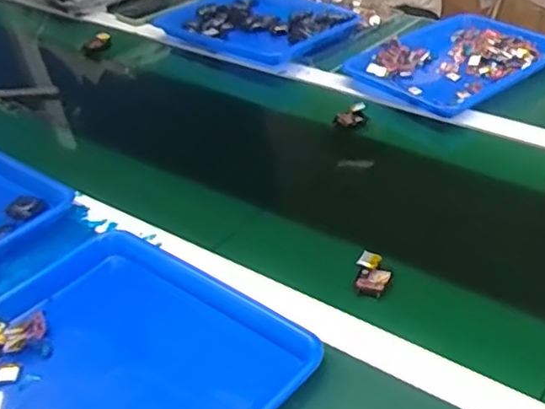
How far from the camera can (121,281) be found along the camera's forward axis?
731mm

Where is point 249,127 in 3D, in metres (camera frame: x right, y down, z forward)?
(-0.047, -0.195, 1.718)

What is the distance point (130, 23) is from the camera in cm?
138.1

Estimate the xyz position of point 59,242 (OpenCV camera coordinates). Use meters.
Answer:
(-0.233, 0.046, 0.797)

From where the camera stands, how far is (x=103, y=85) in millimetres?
1517

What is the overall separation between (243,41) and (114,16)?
1.110ft

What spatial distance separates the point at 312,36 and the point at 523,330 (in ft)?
2.225

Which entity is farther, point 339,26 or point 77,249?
point 339,26

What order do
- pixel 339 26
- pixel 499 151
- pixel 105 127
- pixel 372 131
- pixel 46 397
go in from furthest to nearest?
1. pixel 105 127
2. pixel 339 26
3. pixel 372 131
4. pixel 499 151
5. pixel 46 397

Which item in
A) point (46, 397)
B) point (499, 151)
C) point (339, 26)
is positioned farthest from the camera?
point (339, 26)

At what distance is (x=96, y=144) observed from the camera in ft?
5.324

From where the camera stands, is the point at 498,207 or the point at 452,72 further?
the point at 452,72

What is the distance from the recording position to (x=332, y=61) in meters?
1.130

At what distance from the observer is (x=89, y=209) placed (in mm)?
851

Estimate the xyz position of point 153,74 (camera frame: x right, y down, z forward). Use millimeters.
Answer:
(-245, -282, 1523)

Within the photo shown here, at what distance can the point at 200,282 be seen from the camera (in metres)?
0.681

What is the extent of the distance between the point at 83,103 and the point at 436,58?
83.6cm

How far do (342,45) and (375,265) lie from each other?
0.574 m

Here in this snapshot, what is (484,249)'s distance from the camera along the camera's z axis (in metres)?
0.787

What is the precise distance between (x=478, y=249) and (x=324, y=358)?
0.321 metres

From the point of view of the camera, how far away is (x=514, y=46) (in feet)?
3.308

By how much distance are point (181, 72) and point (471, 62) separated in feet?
2.420
